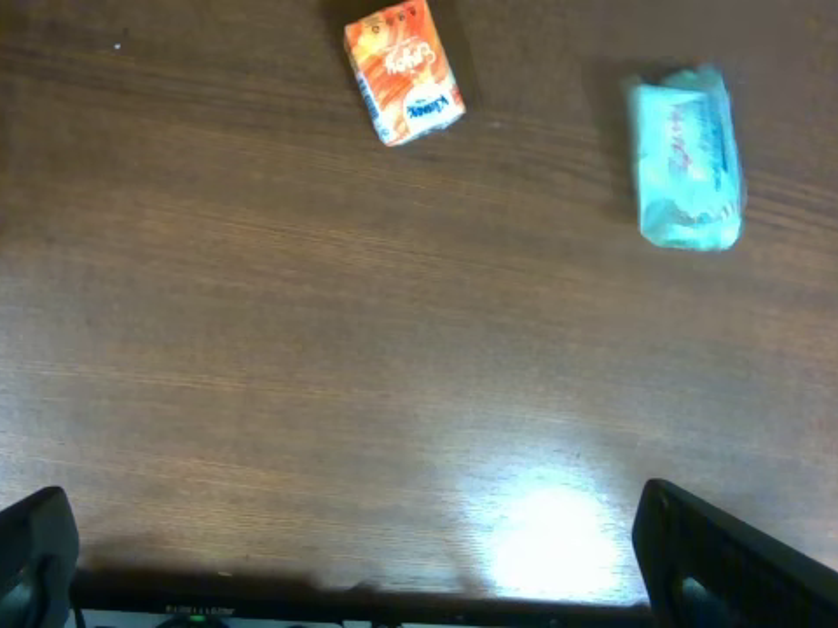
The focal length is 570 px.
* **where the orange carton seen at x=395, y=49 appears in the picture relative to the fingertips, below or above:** Above.
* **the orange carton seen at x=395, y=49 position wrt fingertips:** 0.02 meters right, 0.07 meters up, 0.30 meters forward.
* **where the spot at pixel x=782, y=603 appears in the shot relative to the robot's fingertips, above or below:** Below.
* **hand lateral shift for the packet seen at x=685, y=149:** 0.21 meters right.
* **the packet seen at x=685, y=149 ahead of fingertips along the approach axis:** 0.31 meters.
